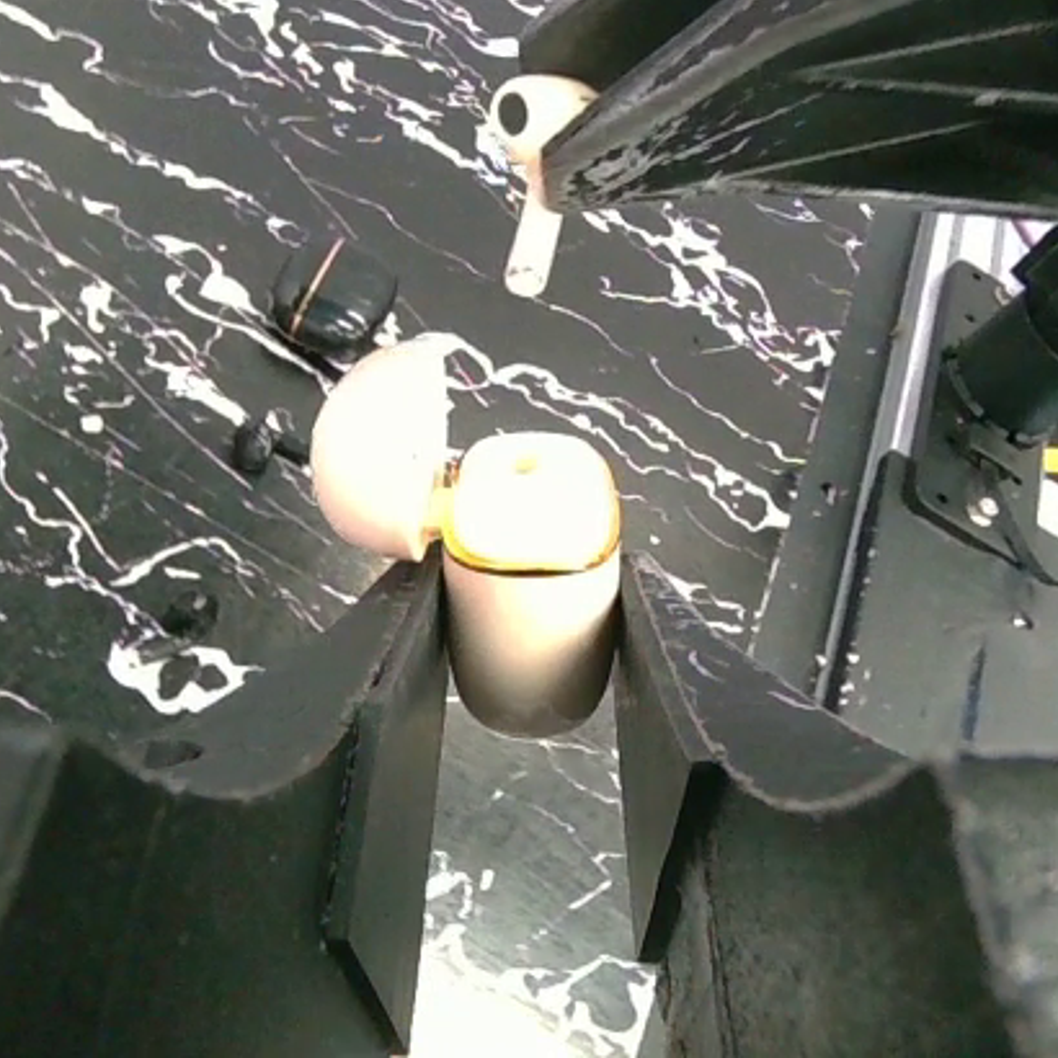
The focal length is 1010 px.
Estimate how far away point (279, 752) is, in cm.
7.6
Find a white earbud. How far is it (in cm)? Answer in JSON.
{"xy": [532, 109], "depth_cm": 13.9}
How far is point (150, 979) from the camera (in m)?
0.043
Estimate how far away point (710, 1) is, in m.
0.137
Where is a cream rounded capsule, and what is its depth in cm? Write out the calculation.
Position in the image: (522, 514)
Edges: (369, 360), (607, 681)
Size in pixels = √((607 − 369)² + (681 − 360)²) = 400 px
Actual size ≈ 5.1 cm
Distance = focal length × actual size / size in pixels = 1010 × 5.1 / 400 = 12.9 cm
